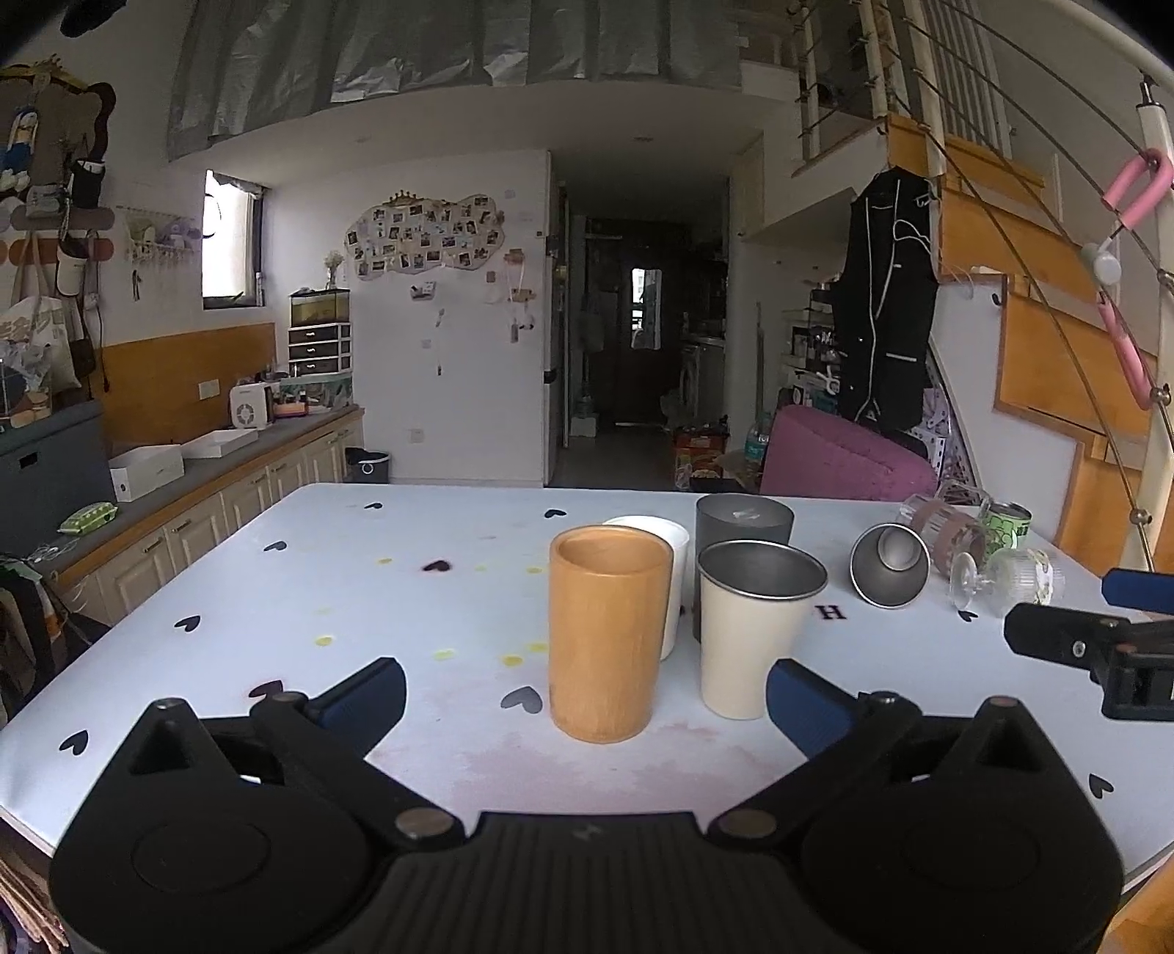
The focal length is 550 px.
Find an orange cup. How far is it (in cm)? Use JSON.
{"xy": [605, 632], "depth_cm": 27.1}
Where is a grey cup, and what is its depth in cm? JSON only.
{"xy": [740, 529], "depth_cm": 34.5}
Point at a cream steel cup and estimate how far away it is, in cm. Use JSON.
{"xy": [756, 635], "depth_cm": 28.6}
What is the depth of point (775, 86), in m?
1.372
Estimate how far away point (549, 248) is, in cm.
250.9
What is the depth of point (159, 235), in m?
1.498
